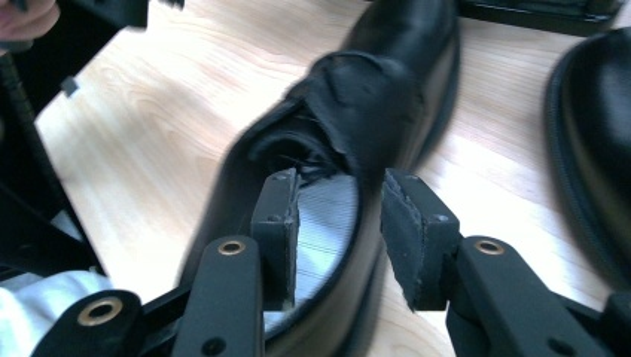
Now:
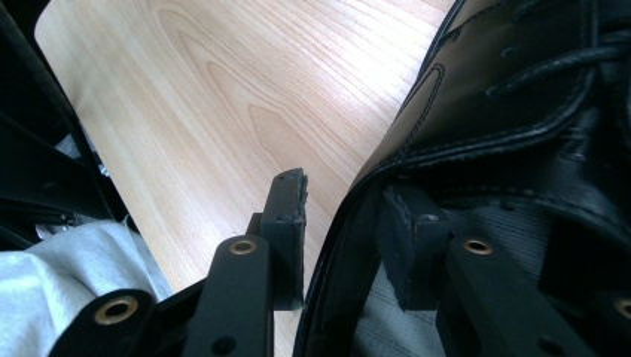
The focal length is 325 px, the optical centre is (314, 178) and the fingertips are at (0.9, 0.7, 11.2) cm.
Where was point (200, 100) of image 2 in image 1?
[161, 158]
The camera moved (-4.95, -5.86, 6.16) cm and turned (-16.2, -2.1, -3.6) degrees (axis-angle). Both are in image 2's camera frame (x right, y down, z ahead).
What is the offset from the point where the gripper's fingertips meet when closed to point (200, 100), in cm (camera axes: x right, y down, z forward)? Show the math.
Same point in image 1: (161, 158)
Lens distortion: small
With the camera's turn undone = (161, 158) rotated by (16.2, 2.1, 3.6) degrees = (171, 53)
Shift in y = 53 - 100 = -47 px
Pixels from centre = 53 - 178 = -125 px
Depth = (focal length * move down - pixels from centre * move ahead) / shift = (325 * (-5.86) - (-125) * 6.16) / (-47) = (-1904.5 - (-770)) / (-47) = -1134.5 / (-47) = 24.1 cm
Right of the camera = (x - centre x) * depth / focal length = (200 - 314) * 24.1 / 325 = -8.5 cm
Down from the camera = (y - centre y) * depth / focal length = (100 - 178) * 24.1 / 325 = -5.8 cm
Offset = (right, down, depth) - fingertips = (-8.5, -5.8, 24.1) - (0.9, 0.7, 11.2) = (-9.4, -6.5, 12.9) cm
Between the fingers? no
